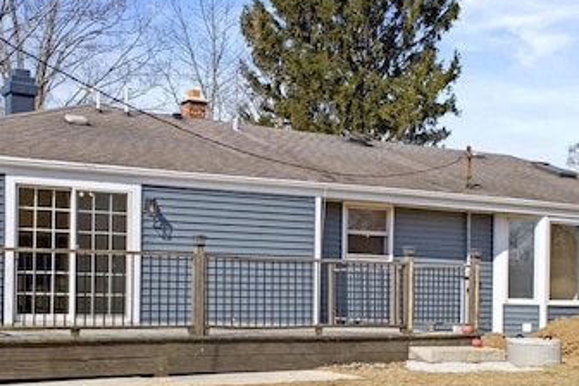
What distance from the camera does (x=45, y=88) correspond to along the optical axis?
29353 mm

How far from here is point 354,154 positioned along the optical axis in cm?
1823

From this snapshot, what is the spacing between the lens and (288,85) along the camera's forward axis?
3417 centimetres

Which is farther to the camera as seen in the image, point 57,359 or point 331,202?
point 331,202

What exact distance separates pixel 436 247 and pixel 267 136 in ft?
12.7

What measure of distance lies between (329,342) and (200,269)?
2161 mm

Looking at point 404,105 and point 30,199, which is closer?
point 30,199

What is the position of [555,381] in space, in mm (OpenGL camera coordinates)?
(3085, -2187, -11582)

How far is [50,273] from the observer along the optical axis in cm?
1242

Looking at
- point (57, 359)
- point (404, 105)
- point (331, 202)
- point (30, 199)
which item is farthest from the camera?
point (404, 105)

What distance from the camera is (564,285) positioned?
17373 mm

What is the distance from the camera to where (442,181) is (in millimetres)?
16907

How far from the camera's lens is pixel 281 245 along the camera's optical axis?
14.4m

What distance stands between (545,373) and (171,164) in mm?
5609

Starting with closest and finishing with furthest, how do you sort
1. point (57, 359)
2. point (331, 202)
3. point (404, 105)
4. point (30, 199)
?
point (57, 359) → point (30, 199) → point (331, 202) → point (404, 105)

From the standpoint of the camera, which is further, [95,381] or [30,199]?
[30,199]

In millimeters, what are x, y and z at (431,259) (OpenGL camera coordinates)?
(2308, -1076, -16138)

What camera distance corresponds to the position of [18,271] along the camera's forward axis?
12.2 metres

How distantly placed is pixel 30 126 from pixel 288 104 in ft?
65.0

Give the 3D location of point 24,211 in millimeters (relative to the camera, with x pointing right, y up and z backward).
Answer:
(-3372, -230, -12502)

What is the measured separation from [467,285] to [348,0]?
70.0ft

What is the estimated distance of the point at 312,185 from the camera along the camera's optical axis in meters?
14.5

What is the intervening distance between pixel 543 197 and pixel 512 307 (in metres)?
2.05
